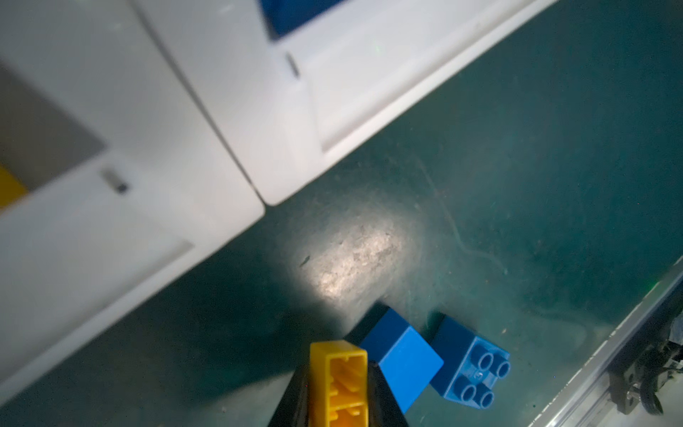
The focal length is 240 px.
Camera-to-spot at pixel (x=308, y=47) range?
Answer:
2.9 inches
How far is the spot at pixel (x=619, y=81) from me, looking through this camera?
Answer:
5.5 inches
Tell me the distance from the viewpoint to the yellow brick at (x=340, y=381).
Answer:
3.3 inches
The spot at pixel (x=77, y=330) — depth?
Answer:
2.9 inches
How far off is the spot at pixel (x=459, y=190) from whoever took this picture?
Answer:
4.5 inches
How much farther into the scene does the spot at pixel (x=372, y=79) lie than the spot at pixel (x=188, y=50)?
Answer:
0.8 inches
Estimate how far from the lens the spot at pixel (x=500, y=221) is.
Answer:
5.1 inches
